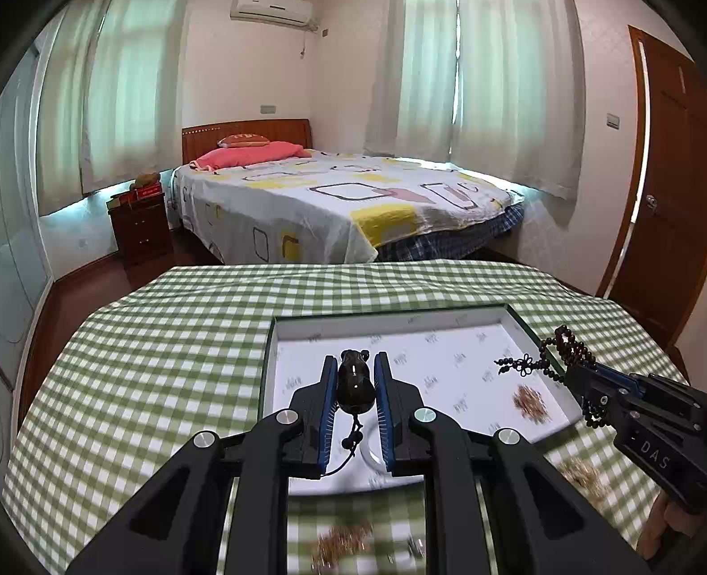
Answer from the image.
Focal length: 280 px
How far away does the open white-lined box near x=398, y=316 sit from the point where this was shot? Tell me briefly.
Roughly 342 mm from the viewpoint.
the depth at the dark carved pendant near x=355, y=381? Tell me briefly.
It's about 112 mm away.
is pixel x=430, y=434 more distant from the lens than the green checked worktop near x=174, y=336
No
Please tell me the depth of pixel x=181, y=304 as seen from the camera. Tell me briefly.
Depth: 387 mm.
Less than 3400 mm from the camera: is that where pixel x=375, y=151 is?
Yes
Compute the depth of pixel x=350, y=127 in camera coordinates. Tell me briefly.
Close to 2219 mm.
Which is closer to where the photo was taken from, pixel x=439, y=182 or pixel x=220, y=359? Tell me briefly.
Looks like pixel x=220, y=359.
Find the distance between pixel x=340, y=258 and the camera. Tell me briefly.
The depth is 610 mm.
